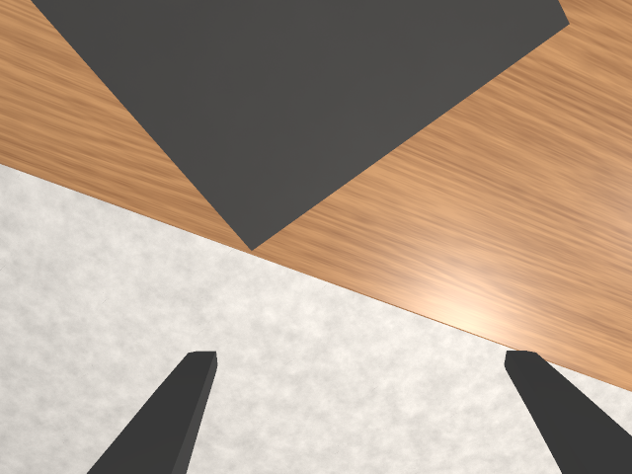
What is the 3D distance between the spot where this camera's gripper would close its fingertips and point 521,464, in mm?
1786

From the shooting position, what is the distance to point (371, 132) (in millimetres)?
298

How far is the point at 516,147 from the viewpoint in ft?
0.996

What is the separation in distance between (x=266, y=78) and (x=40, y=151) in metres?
0.152

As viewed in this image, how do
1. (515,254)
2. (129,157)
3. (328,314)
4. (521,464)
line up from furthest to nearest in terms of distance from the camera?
(521,464) → (328,314) → (515,254) → (129,157)

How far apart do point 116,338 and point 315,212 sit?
124.5 centimetres

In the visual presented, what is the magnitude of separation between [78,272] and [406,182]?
3.993ft

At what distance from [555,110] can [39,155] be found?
328mm

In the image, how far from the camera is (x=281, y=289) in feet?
4.331

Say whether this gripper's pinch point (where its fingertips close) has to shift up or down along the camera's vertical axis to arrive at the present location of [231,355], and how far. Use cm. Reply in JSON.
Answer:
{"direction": "down", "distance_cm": 32.6}

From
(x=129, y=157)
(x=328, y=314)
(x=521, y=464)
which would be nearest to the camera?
(x=129, y=157)

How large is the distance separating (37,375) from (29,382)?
0.128 ft

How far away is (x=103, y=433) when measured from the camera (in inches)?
59.45

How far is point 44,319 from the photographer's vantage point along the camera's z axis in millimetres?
1346

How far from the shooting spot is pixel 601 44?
281mm

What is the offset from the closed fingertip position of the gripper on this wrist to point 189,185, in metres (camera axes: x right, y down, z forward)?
(-0.095, -0.063, 0.197)

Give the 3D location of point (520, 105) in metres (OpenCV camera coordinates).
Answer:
(0.128, -0.082, 0.294)

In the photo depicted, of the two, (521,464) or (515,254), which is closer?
(515,254)

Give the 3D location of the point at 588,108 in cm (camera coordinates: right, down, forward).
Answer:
(17.1, -8.1, 29.5)

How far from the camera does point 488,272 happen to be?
338 millimetres

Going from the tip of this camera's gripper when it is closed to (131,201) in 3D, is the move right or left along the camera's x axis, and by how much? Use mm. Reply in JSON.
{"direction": "left", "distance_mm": 134}

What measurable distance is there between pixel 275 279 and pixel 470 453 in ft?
2.981

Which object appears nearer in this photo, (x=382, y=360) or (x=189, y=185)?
(x=189, y=185)

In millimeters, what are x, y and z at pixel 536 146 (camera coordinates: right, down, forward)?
(143, -58, 304)

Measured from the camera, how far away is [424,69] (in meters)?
0.284

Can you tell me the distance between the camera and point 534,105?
294mm

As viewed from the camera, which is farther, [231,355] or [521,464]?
[521,464]
